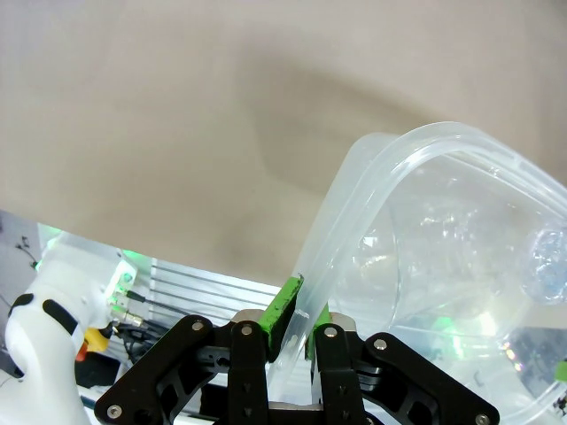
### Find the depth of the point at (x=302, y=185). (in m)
Its depth is about 0.317 meters.

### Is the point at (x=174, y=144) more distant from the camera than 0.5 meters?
no

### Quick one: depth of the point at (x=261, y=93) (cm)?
27.3 centimeters from the camera.

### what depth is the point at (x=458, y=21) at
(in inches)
Roughly 9.7 inches.

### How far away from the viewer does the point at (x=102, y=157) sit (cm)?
27.0 centimeters.

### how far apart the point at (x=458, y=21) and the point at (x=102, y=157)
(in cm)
The distance is about 37.9 centimeters.

